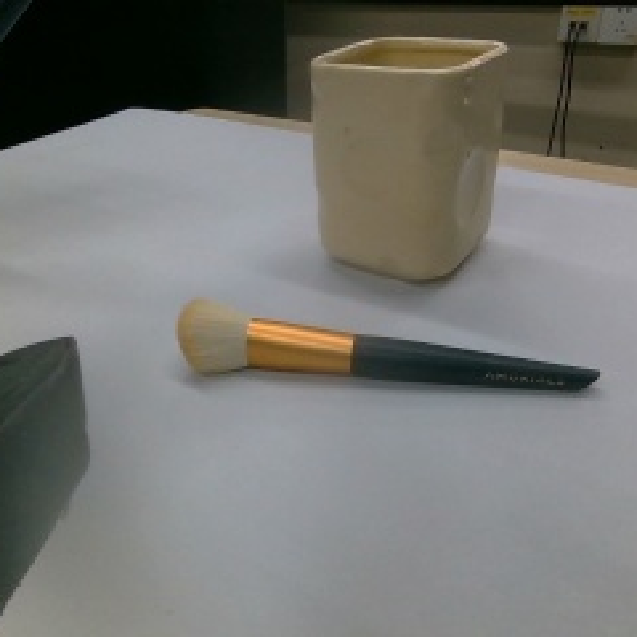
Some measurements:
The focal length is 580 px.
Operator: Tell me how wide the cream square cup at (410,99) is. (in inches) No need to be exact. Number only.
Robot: 4
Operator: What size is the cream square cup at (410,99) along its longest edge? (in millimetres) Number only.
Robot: 136
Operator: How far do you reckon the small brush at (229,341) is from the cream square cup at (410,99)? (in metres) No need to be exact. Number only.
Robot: 0.13
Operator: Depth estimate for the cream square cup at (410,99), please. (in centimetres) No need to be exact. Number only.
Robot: 25
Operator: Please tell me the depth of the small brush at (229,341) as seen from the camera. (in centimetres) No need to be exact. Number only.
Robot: 25
